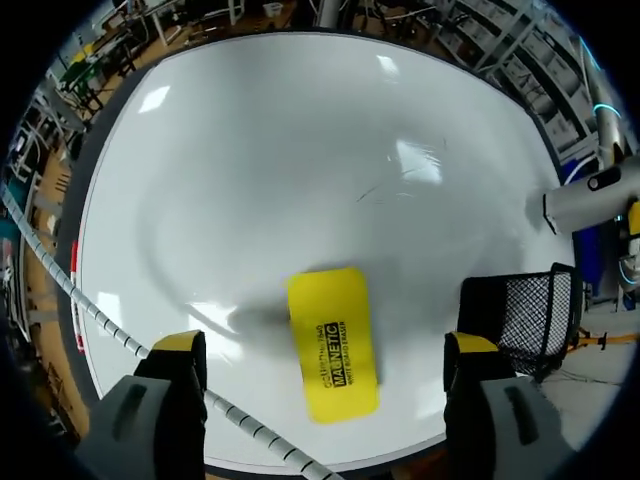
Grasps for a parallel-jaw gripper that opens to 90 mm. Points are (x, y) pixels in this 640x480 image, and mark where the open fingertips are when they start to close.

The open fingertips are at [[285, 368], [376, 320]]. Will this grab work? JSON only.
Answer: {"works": true}

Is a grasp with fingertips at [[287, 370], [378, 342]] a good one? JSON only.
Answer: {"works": true}

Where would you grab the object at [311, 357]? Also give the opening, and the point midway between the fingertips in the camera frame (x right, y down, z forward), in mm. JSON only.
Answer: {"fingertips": [[282, 354], [379, 338]], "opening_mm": 71, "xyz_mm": [5, 73, 137]}

